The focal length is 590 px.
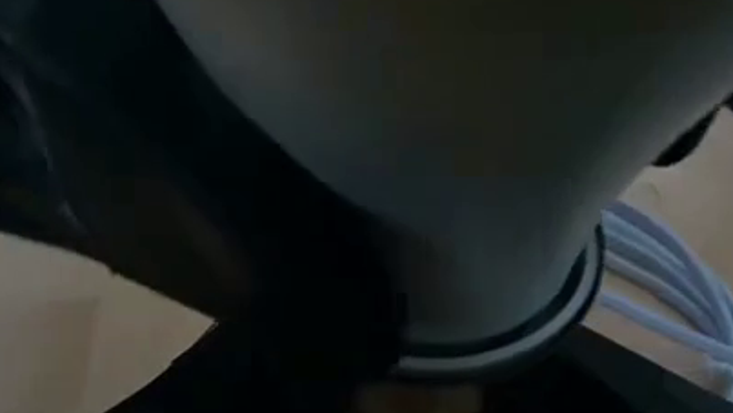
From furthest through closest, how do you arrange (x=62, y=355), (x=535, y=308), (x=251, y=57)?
(x=62, y=355) → (x=535, y=308) → (x=251, y=57)

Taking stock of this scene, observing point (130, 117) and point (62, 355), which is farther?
point (62, 355)

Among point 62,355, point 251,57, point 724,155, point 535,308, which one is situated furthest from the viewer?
point 724,155

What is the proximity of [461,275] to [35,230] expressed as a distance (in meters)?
0.060

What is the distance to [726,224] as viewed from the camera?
25.3 centimetres

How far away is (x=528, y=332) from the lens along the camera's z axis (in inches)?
2.86

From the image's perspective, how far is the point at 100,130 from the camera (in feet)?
0.181

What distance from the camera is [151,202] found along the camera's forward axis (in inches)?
2.24

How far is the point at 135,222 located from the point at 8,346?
0.492ft

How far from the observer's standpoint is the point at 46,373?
168 mm

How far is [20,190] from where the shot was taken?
78 mm

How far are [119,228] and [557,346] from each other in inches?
2.23

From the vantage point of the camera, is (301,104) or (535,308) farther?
(535,308)

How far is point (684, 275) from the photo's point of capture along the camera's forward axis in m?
0.219

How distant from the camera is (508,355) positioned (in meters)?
0.071

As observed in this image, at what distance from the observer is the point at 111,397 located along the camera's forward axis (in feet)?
0.539

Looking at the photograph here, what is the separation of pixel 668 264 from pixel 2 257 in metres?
0.244

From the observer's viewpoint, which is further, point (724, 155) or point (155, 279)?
point (724, 155)

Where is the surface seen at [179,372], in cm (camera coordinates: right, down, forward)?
(-2.3, 2.1, 7.2)

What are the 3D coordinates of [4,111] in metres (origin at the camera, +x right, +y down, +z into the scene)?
(-0.047, -0.012, 0.074)

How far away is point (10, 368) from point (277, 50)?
0.551 feet

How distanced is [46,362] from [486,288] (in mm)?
157

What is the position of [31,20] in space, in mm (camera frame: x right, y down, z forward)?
(-32, -18, 55)
